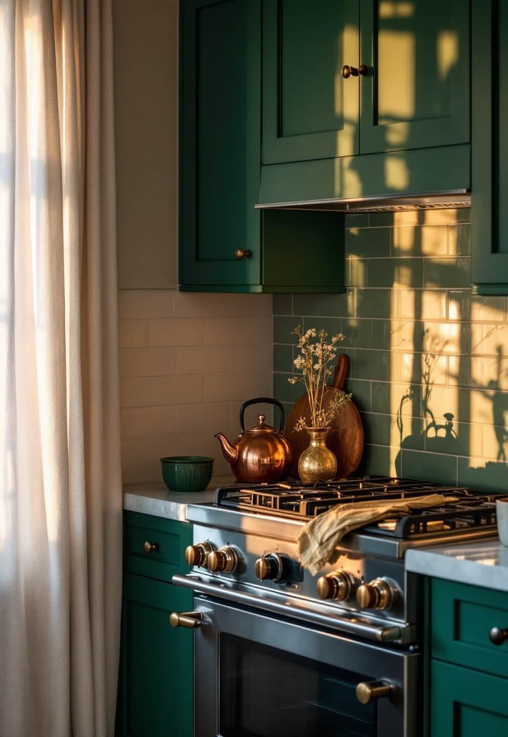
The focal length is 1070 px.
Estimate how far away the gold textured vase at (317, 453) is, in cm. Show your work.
Edge pixels: (317, 427), (317, 483)
True size ≈ 17.0 cm
Size in the image = 483 - 427 = 56 px
Depth = focal length · true size / size in the image = 1070 · 17.0 / 56 = 324.8 cm
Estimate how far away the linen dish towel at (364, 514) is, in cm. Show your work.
Edge pixels: (302, 568), (443, 494)
True size ≈ 38.3 cm
Size in the image = √((443 - 302)² + (568 - 494)²) = 159 px
Depth = focal length · true size / size in the image = 1070 · 38.3 / 159 = 257.7 cm
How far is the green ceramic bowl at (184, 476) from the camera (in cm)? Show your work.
Edge pixels: (161, 473), (212, 473)
True size ≈ 16.1 cm
Size in the image = 212 - 161 = 51 px
Depth = focal length · true size / size in the image = 1070 · 16.1 / 51 = 337.8 cm
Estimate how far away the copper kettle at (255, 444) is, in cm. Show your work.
Edge pixels: (253, 398), (253, 484)
True size ≈ 26.4 cm
Size in the image = 484 - 398 = 86 px
Depth = focal length · true size / size in the image = 1070 · 26.4 / 86 = 328.5 cm
